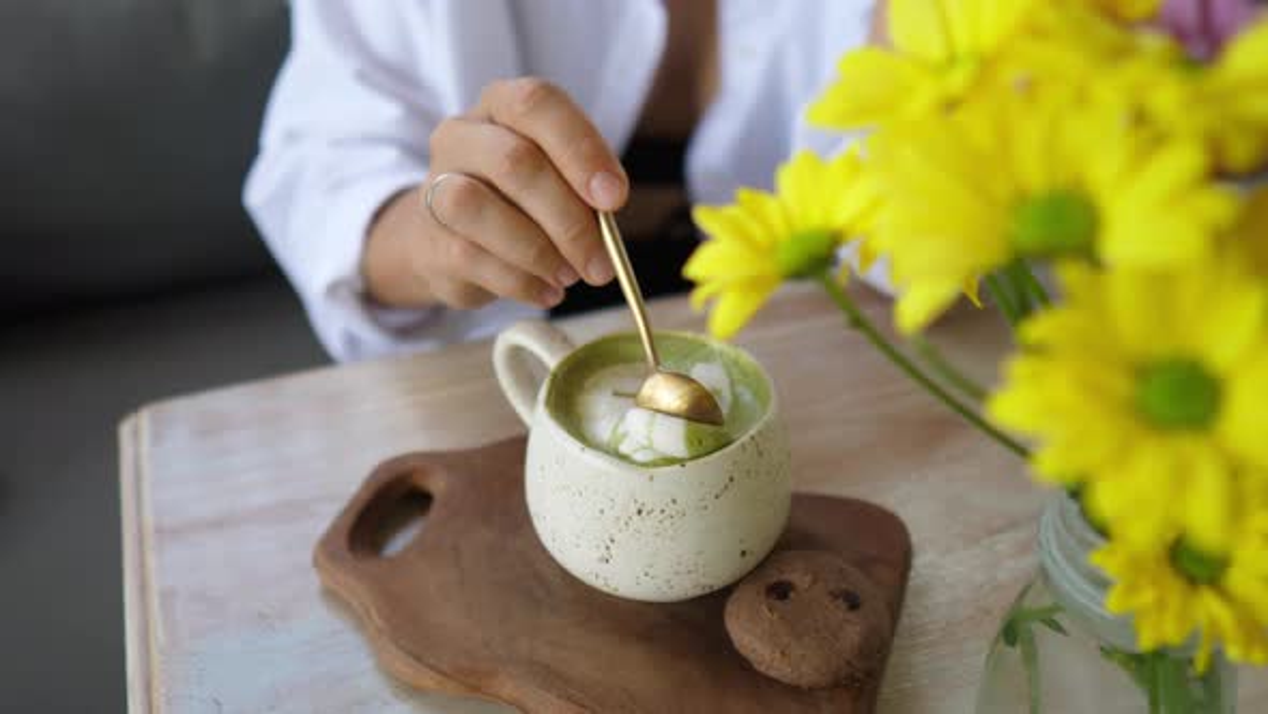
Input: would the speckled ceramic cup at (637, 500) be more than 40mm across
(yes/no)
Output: Yes.
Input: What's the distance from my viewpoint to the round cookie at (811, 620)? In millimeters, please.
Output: 583mm.
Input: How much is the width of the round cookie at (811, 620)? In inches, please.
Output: 2.3in.
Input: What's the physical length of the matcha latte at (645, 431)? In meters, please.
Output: 0.081m.
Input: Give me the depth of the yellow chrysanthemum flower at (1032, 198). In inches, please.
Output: 14.7in.
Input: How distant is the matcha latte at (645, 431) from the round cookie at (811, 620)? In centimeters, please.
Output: 9.0cm.
